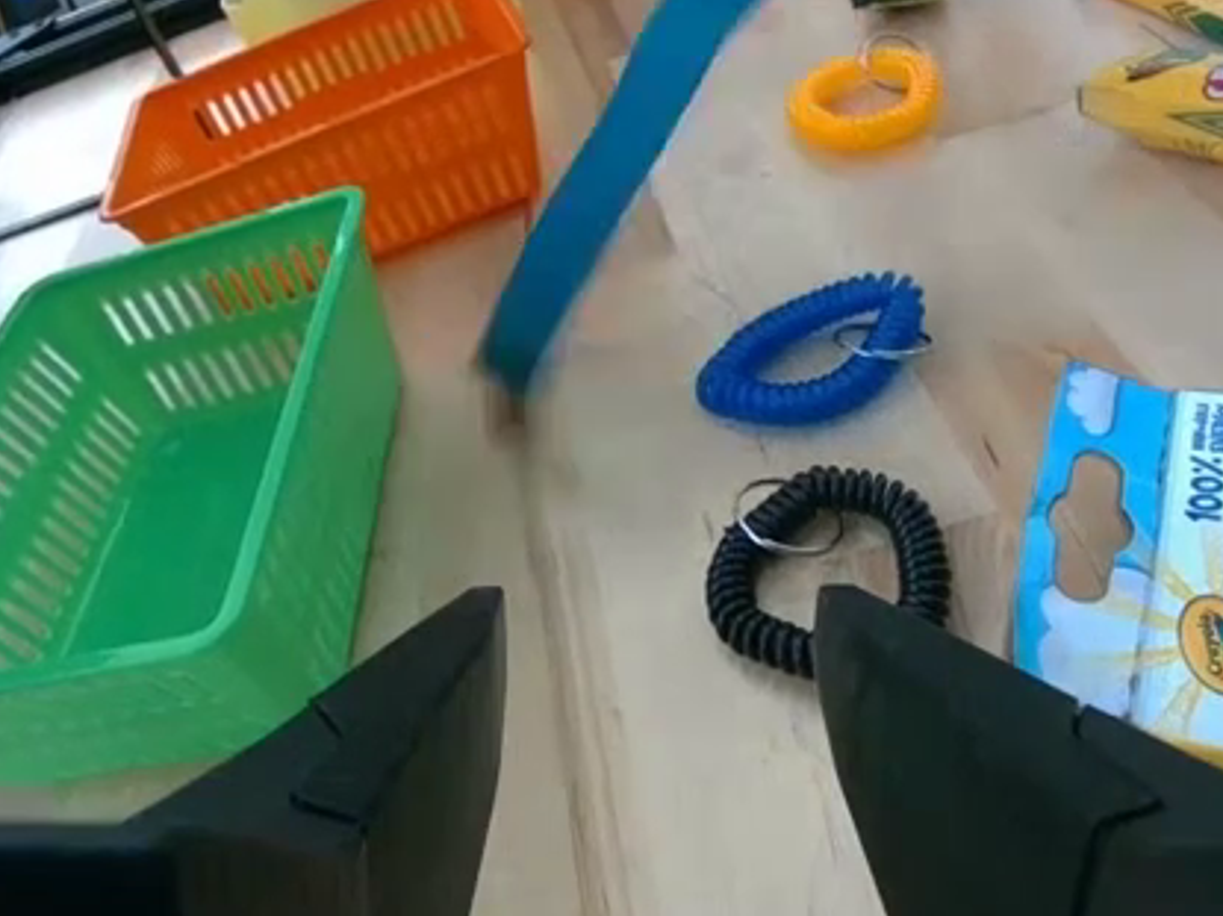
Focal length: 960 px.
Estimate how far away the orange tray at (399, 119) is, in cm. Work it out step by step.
Real size ≈ 13.6 cm
Edges: (123, 224), (525, 70)
Size in pixels = √((525 − 123)² + (224 − 70)²) = 430 px
Depth = focal length × real size ÷ size in pixels = 960 × 13.6 ÷ 430 = 30.4 cm
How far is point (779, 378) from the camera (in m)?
0.245
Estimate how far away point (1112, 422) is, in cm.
17.2
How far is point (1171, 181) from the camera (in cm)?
25.4
